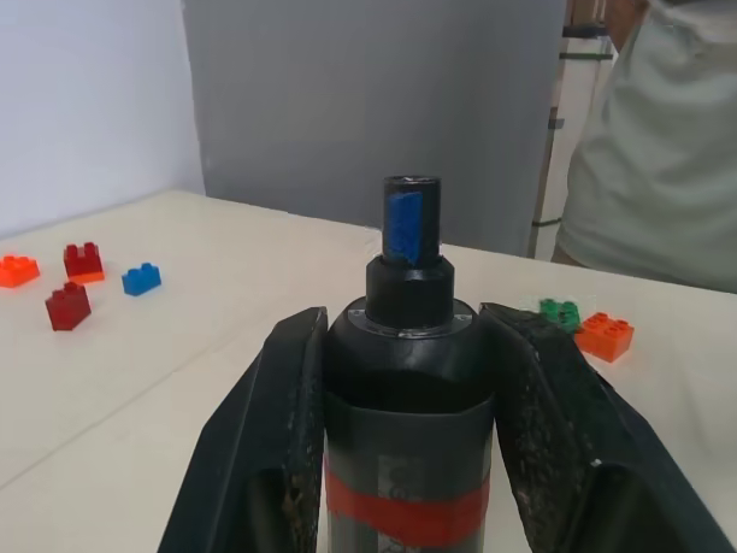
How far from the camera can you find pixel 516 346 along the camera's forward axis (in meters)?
0.08

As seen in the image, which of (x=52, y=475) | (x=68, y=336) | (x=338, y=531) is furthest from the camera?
(x=68, y=336)

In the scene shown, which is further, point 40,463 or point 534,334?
point 40,463

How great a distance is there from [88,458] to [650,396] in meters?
0.35

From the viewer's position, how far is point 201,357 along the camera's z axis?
351mm

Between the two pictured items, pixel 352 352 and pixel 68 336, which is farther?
pixel 68 336

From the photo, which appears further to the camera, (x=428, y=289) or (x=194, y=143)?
(x=194, y=143)

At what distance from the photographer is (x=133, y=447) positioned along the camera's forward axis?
0.879ft

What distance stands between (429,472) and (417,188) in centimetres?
4.9

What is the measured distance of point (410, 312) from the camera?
8.3cm

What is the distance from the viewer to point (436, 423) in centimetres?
7.9

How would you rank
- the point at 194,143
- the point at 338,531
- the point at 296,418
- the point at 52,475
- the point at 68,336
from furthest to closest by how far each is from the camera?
1. the point at 194,143
2. the point at 68,336
3. the point at 52,475
4. the point at 338,531
5. the point at 296,418

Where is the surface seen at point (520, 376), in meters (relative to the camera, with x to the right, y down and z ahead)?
(0.024, 0.016, 0.075)

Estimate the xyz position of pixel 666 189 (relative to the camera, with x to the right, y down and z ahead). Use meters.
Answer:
(0.379, -0.111, 0.601)

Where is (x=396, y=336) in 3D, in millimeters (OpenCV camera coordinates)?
(5, 10, 82)

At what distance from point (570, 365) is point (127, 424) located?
0.942 feet

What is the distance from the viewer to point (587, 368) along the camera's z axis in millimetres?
69

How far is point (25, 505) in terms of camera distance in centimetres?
23.0

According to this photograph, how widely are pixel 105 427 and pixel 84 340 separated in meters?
0.12

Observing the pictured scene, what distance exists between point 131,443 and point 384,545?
23.4 cm

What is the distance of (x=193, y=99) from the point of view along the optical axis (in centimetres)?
80.8

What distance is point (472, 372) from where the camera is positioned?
0.08m

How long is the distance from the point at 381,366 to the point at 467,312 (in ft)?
0.07
